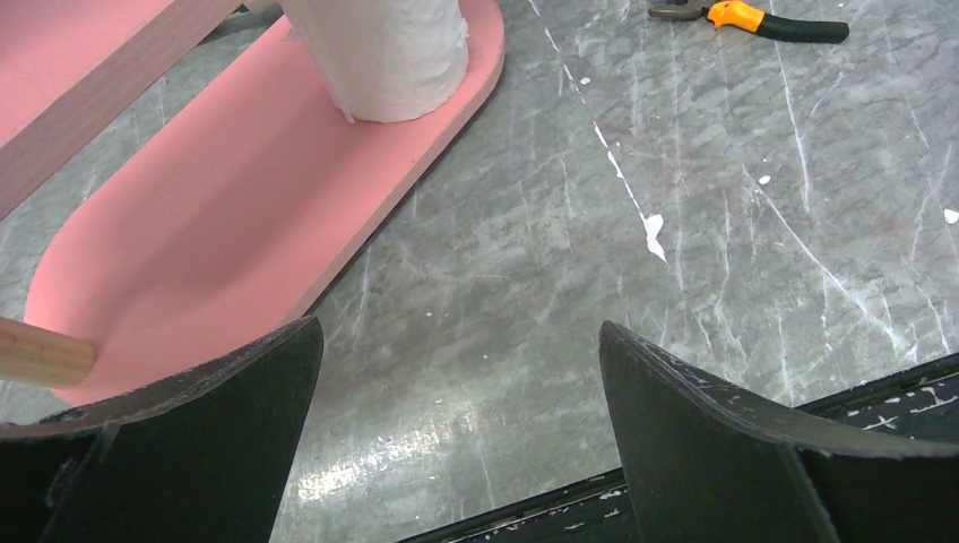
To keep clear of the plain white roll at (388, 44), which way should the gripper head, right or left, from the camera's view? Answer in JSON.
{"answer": "right"}
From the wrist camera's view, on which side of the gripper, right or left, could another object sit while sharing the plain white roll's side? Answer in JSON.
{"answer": "left"}
